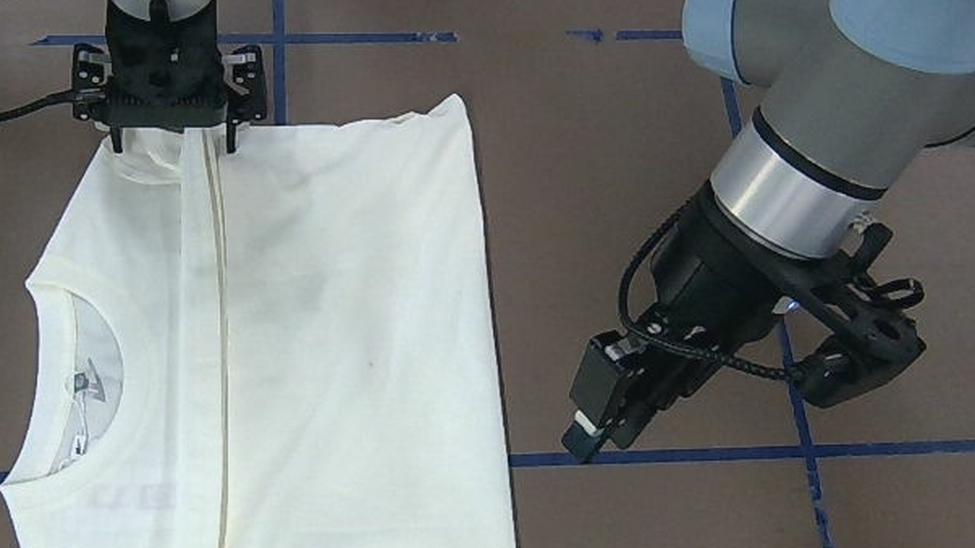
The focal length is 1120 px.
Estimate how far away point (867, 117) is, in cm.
50.7
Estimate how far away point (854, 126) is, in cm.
51.1
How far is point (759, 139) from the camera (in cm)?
54.7
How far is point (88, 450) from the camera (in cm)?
82.1
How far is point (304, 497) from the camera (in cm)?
81.1
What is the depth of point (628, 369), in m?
0.588
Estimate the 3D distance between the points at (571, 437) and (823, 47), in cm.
26.2
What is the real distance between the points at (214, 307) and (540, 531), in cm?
30.1
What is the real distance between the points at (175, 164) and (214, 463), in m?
0.260
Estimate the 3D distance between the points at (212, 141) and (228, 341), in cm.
17.3
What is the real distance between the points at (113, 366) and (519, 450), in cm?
31.7
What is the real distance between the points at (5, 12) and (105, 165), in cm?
19.5
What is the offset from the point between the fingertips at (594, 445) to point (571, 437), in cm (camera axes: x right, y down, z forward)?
-1.9, -0.8, -2.5
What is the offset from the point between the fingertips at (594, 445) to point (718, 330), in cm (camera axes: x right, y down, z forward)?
4.3, -7.2, -10.5
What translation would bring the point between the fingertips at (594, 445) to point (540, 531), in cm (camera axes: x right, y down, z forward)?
-1.2, 7.7, 12.9
